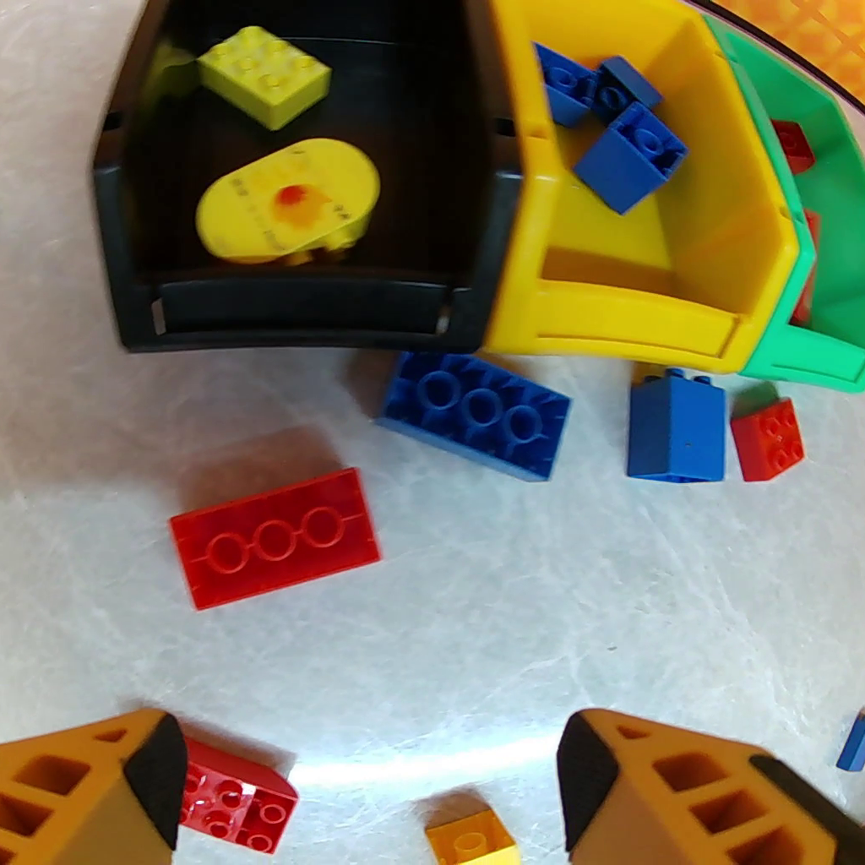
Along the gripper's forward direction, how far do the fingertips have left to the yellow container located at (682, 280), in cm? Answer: 16.4 centimeters
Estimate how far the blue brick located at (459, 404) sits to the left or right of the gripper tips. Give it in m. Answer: right by 0.045 meters
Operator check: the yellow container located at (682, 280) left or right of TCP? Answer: right
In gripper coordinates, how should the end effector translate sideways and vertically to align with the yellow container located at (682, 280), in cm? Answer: right by 16.2 centimeters, up by 5.3 centimeters
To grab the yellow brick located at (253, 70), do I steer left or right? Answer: left
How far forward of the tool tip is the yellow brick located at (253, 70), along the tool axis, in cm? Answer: 18.2 centimeters
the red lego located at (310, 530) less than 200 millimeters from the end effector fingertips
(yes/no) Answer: yes
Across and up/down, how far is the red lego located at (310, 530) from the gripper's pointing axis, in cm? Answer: left by 0.6 centimeters, down by 2.3 centimeters
